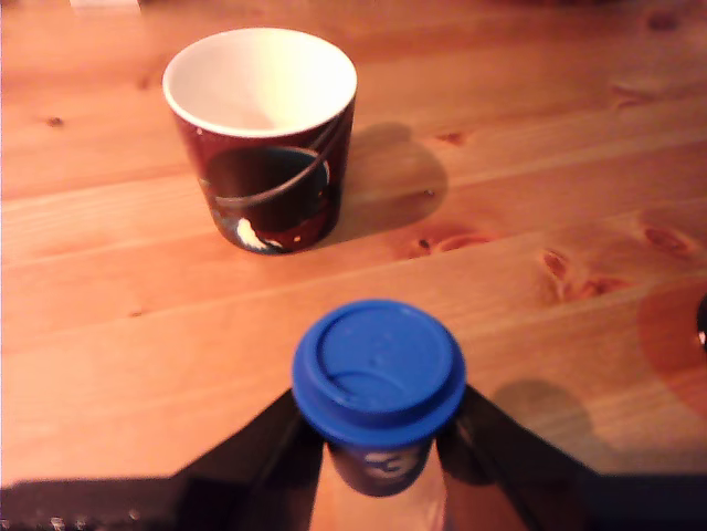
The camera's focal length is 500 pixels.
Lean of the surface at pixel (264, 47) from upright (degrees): 12
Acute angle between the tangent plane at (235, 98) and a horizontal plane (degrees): 85
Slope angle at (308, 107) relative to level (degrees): 85
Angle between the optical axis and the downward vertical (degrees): 39
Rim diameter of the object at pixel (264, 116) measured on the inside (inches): 3.0
